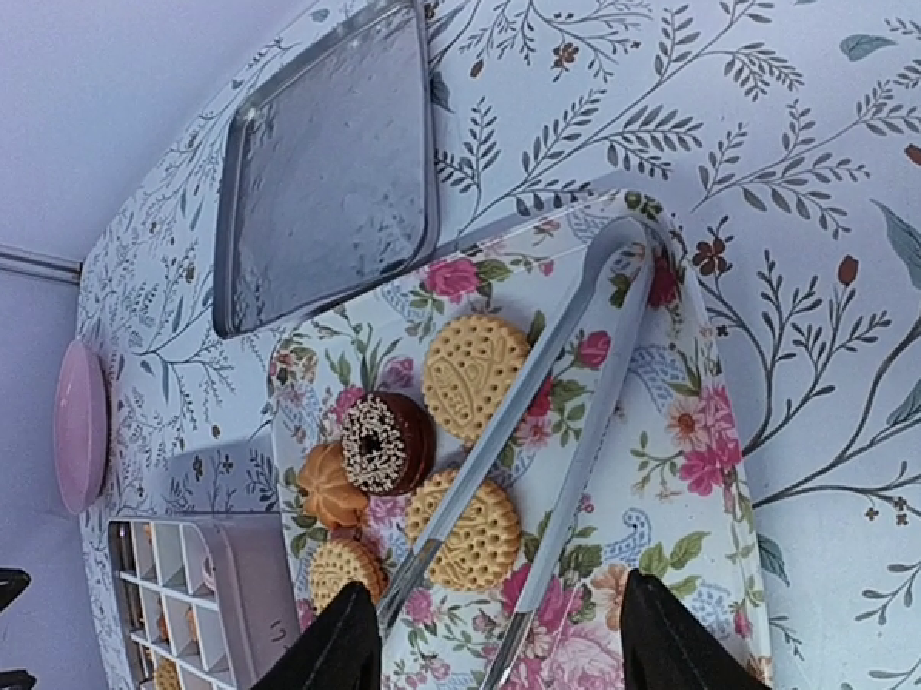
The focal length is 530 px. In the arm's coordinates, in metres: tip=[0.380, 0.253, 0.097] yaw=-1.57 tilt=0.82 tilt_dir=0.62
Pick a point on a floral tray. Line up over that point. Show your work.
Floral tray: pixel (699, 478)
Spot straight below the gripper: (632, 530)
Gap right in the image ≈ 0.023 m
Gap up in the image ≈ 0.018 m
Image right, in the arm's axes = (cos(yaw), sin(yaw)) = (cos(-1.57), sin(-1.57)) = (0.001, -1.000)
Image up, in the arm's axes = (-sin(yaw), cos(yaw)) = (1.000, 0.001)
Move = gap right × image right + gap up × image up = 0.023 × (0.001, -1.000) + 0.018 × (1.000, 0.001) = (0.018, -0.023) m
Target = tip + move = (0.380, 0.253) + (0.018, -0.023) = (0.398, 0.230) m
Distance to move = √(0.018² + (-0.023)²) = 0.029 m
Already lined up (within 0.02 m)? 0.029 ≥ 0.02, so no
